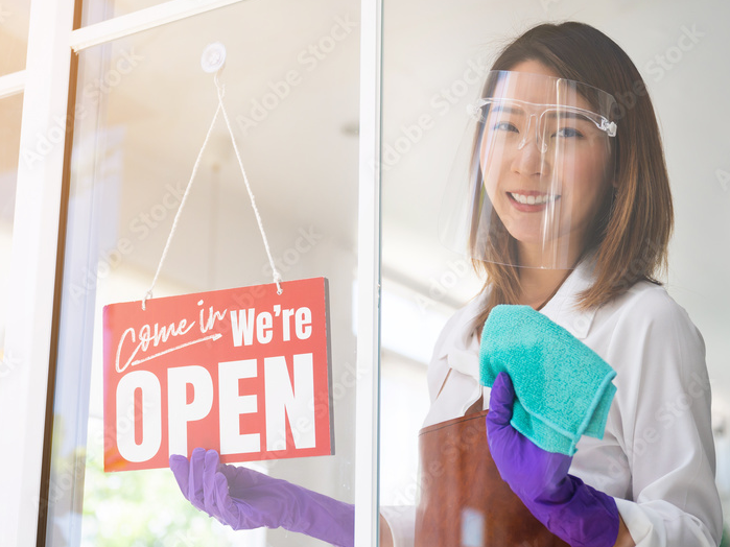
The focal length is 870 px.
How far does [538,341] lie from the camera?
1044 millimetres

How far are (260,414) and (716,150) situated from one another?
778 mm

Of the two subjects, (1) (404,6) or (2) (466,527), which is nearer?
(2) (466,527)

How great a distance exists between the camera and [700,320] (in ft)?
3.54

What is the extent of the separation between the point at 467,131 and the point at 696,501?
1.91ft

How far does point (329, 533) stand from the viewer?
129cm

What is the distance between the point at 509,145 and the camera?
1.18 m

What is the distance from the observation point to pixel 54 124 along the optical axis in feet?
5.67

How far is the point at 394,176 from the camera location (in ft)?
4.36

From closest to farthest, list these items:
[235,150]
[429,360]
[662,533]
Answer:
[662,533]
[429,360]
[235,150]

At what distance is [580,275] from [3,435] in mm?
1110

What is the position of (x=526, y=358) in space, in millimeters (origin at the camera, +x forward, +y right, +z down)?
(1046, 195, 103)

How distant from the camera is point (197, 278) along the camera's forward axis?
1.50 meters

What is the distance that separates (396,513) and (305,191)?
529 millimetres

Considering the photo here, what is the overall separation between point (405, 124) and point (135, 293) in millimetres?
590

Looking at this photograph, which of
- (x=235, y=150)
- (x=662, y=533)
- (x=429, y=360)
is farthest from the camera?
(x=235, y=150)

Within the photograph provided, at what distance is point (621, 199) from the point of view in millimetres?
1143

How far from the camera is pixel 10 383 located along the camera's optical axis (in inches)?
64.5

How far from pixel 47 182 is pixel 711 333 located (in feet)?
4.10

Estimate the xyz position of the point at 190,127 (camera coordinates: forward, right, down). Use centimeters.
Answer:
(157, -32, -26)

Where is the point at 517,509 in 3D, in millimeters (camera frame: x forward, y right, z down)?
(1107, 195, 302)

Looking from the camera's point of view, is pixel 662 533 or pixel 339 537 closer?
pixel 662 533
